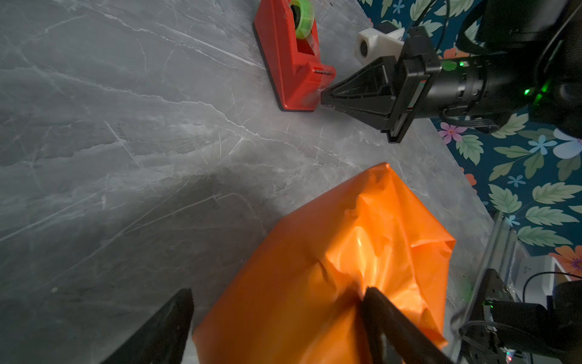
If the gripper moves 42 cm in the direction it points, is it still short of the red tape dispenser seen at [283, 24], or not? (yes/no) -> no
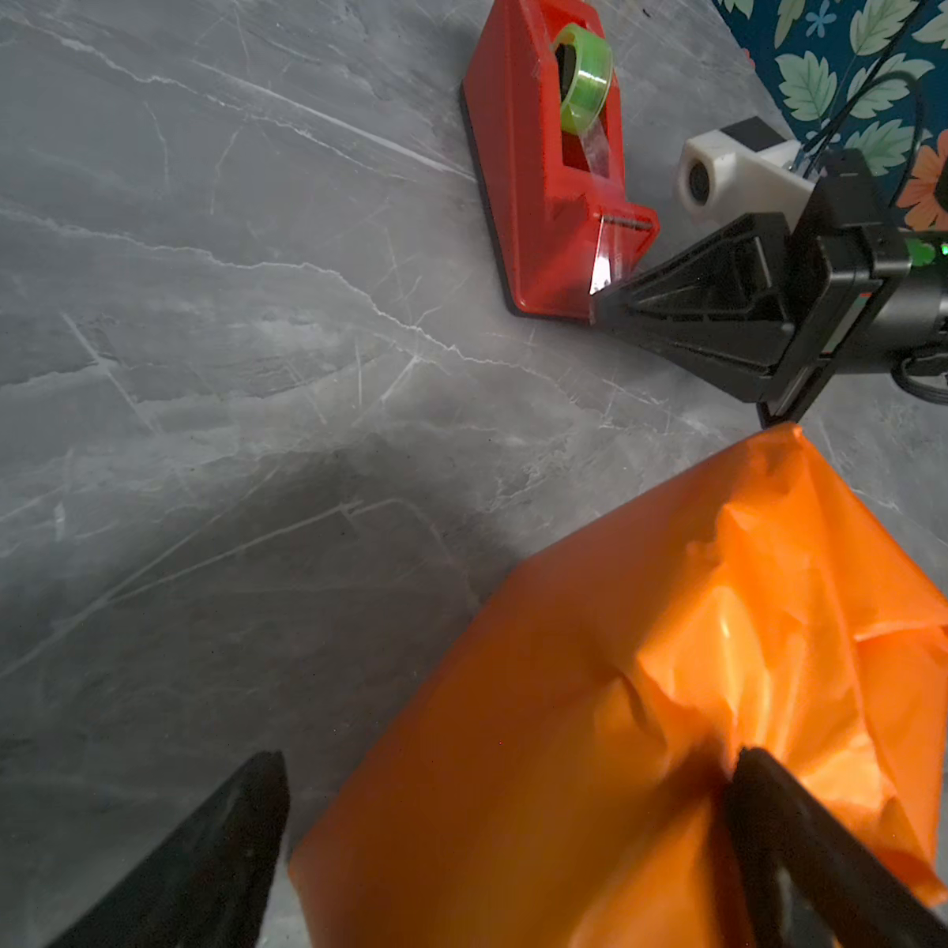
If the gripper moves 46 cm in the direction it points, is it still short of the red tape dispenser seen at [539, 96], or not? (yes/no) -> no
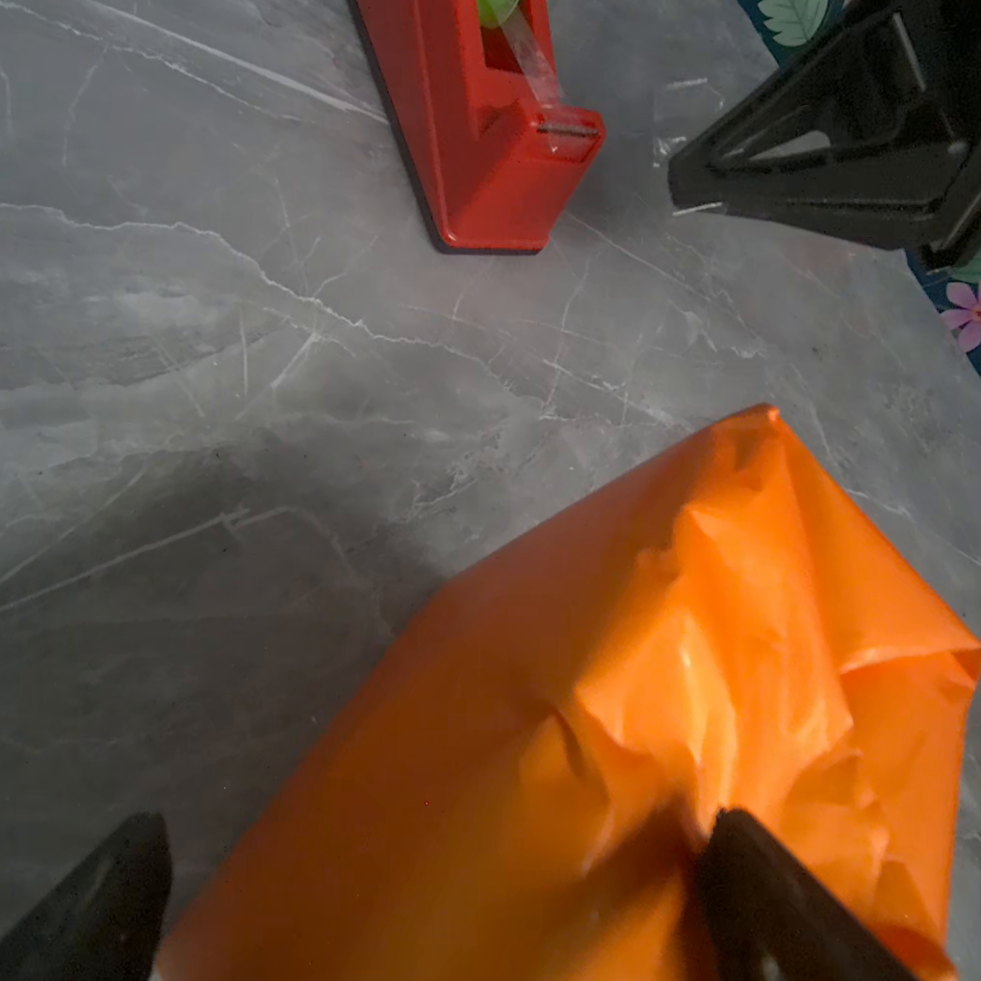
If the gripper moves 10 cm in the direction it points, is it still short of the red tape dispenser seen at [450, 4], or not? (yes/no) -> yes
